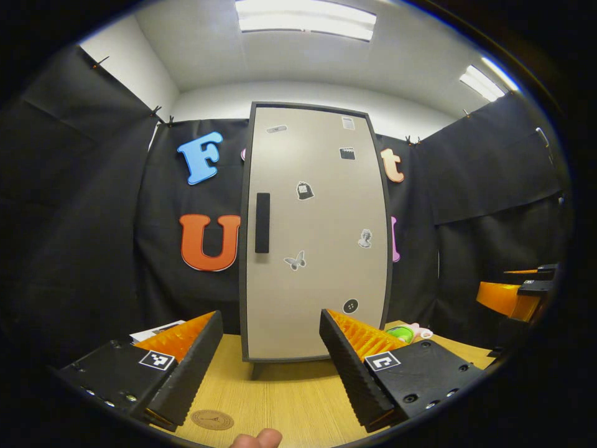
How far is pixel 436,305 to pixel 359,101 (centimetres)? 197.3 cm
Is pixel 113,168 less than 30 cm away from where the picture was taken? No
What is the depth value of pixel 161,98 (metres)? 1.176 m
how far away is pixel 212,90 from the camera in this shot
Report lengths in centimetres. 141.2 cm
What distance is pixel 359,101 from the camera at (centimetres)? 147.2 cm
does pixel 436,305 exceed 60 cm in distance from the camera Yes
